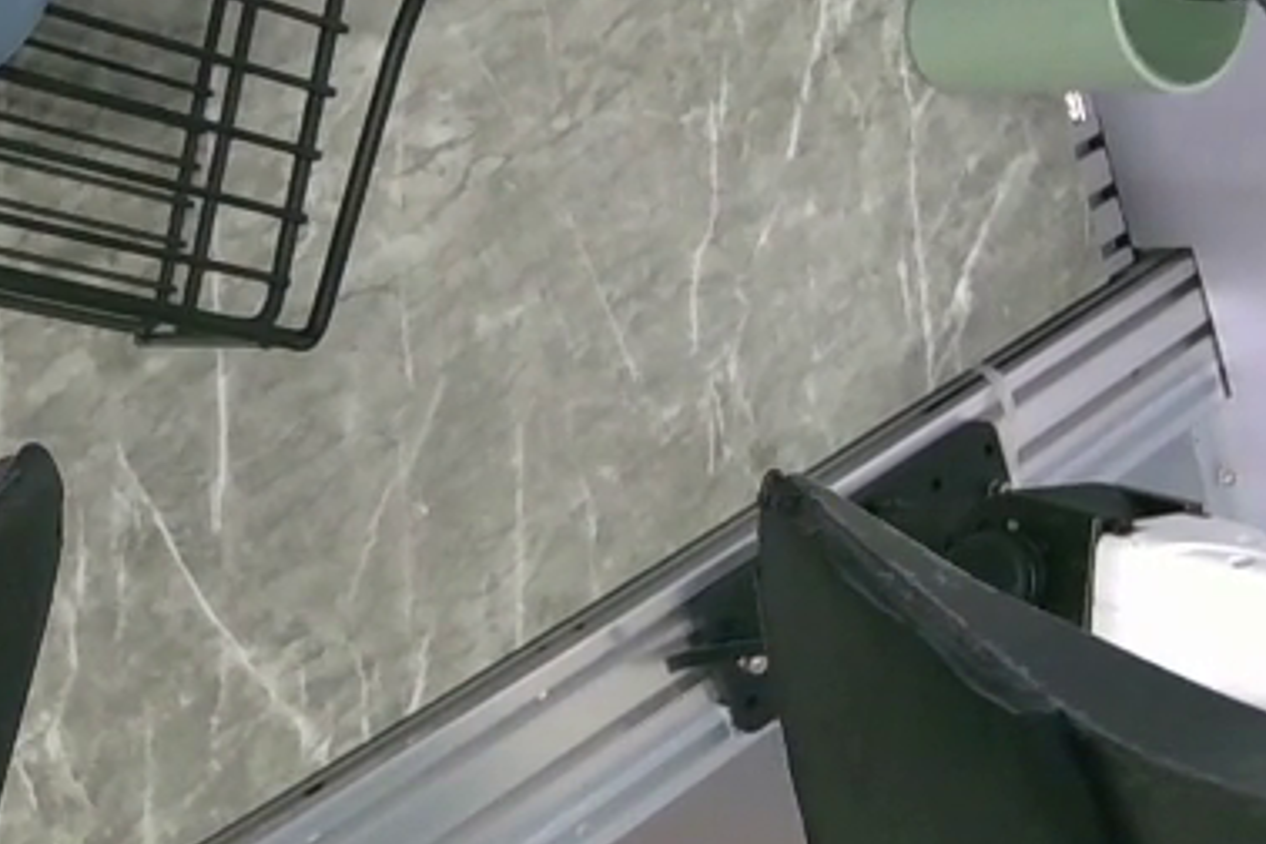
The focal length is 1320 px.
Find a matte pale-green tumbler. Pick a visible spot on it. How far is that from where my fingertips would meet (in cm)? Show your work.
Where the fingertips would meet: at (405, 493), depth ≈ 14.9 cm
Matte pale-green tumbler: at (1023, 18), depth ≈ 56.4 cm
Ahead = object depth − fingertip depth = 56.4 − 14.9 = 41.5 cm
Right of the fingertips ≈ 25.0 cm
Down from the fingertips ≈ -15.5 cm
Straight-line distance = √(ahead² + right² + down²) = √(41.5² + 25.0² + (-15.5)²) = 50.9 cm
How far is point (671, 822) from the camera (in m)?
0.579
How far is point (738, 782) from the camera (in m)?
0.596
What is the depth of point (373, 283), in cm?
50.9
